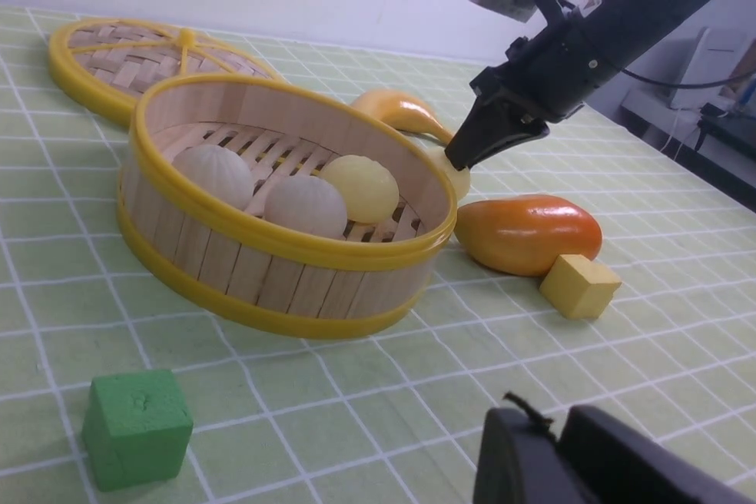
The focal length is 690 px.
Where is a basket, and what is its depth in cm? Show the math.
Location: (301, 285)
Edge pixels: (128, 154), (433, 264)
Apparent size = √((433 - 128)² + (264 - 154)²) = 324 px
True size ≈ 19.2 cm
Distance from the camera = focal length · true size / apparent size = 690 · 19.2 / 324 = 40.9 cm
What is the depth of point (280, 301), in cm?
38.7
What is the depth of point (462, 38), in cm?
100.1
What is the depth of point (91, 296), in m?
0.377
